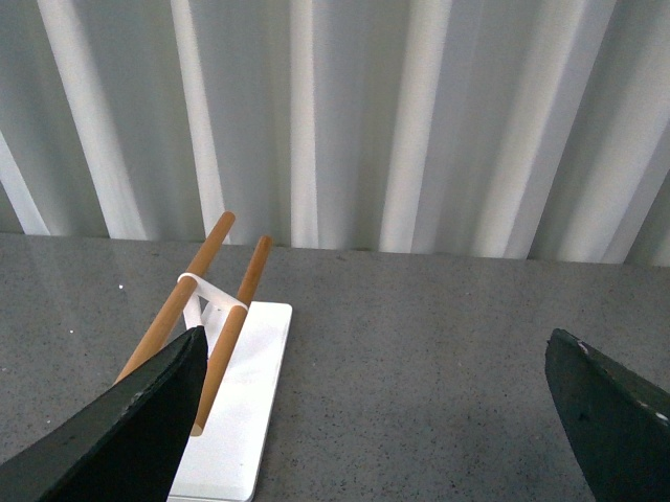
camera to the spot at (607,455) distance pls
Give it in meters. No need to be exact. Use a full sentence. The z-distance from the camera to the spot at (607,455) is 0.08 meters.
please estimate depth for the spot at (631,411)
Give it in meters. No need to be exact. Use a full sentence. Measured from the camera, the spot at (631,411) is 0.07 meters away.
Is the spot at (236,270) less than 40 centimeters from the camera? no
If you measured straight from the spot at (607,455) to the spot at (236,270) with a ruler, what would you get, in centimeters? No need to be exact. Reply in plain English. Straight-line distance, the spot at (607,455) to the spot at (236,270): 58 centimeters.
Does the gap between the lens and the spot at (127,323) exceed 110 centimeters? no
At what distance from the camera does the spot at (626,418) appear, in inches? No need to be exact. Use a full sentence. The distance from the camera to the spot at (626,418) is 3 inches.
